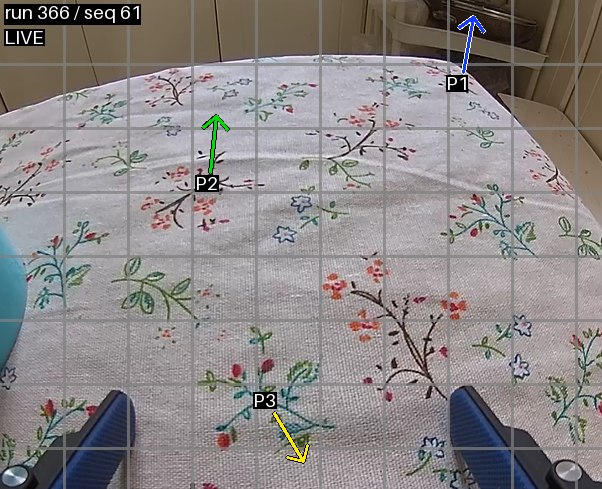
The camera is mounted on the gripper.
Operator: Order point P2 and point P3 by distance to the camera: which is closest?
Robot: Point P3.
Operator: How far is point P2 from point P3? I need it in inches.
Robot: Roughly 7.5 in.
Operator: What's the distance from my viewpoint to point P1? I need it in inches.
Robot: Roughly 23.2 in.
